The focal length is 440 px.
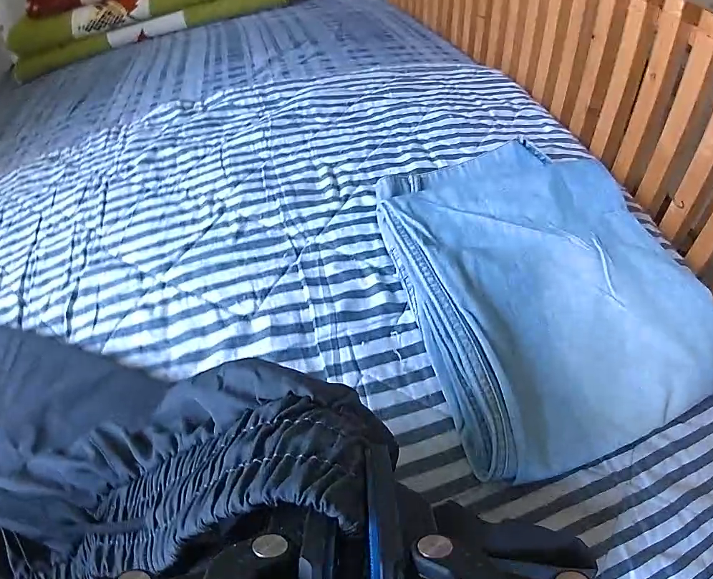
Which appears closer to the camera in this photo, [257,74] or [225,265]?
[225,265]

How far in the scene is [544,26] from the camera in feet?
1.77

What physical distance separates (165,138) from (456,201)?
1.377 feet

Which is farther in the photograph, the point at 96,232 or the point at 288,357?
the point at 96,232

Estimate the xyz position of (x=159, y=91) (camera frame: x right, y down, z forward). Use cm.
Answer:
(-36.3, -38.1, 71.3)

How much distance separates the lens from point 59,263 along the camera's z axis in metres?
0.41

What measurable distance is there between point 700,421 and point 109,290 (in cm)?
55.0

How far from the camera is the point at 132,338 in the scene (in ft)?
1.12

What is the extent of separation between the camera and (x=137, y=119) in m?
0.63

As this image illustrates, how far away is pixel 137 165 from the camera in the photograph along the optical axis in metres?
0.52

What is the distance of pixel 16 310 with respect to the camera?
36.9 centimetres

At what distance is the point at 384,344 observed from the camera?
332 millimetres

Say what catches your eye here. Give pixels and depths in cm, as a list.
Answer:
- bed [207,192]: 47.2 cm

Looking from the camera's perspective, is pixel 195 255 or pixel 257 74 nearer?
pixel 195 255

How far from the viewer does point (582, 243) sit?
349 mm

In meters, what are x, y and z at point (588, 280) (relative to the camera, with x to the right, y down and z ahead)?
(0.191, -0.012, 0.332)

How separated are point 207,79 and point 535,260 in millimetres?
675

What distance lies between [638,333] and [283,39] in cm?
89.7
